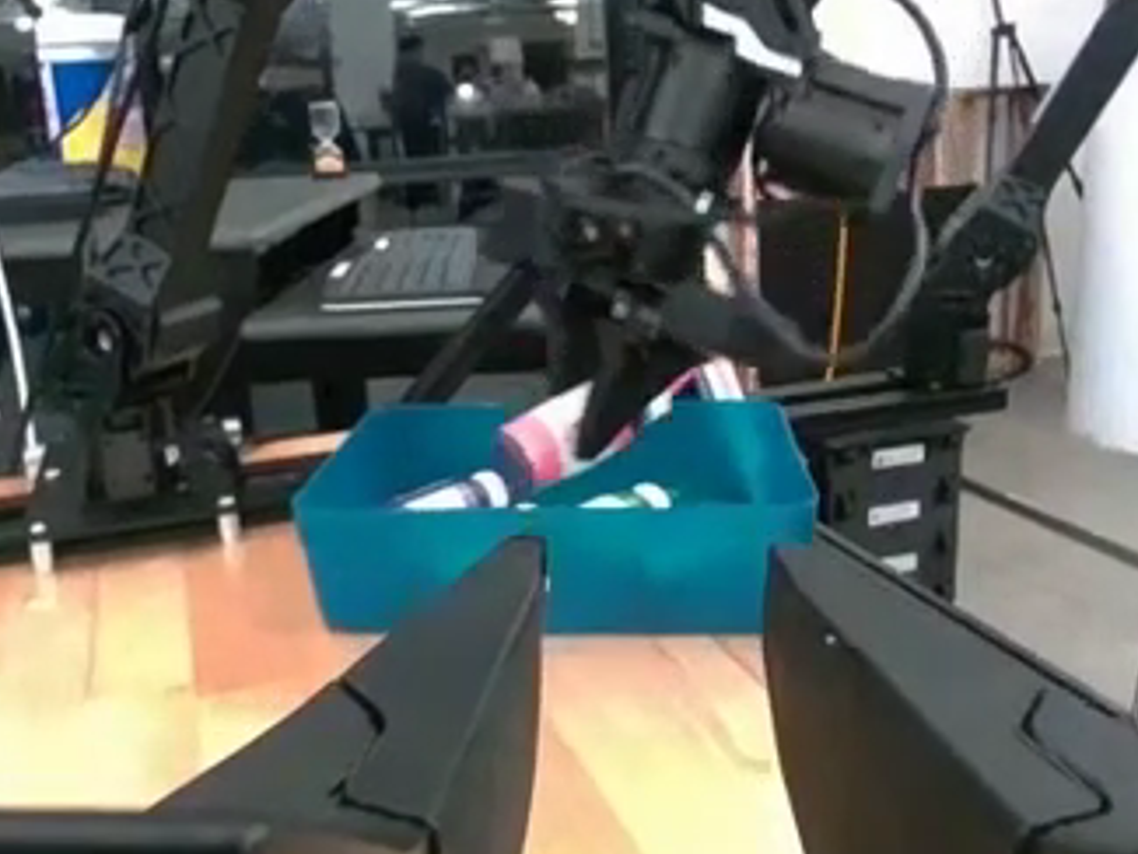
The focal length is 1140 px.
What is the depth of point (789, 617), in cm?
9.6
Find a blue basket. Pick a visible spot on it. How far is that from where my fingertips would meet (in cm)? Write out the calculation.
Where the fingertips would meet: at (648, 591), depth ≈ 11.0 cm
Blue basket: at (653, 572), depth ≈ 54.7 cm
Ahead = object depth - fingertip depth = 54.7 - 11.0 = 43.7 cm
Right of the fingertips ≈ 4.3 cm
Down from the fingertips ≈ 6.7 cm
Distance = sqrt(ahead^2 + right^2 + down^2) = sqrt(43.7^2 + 4.3^2 + 6.7^2) = 44.4 cm
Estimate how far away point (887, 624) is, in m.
0.085
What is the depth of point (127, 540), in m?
0.697
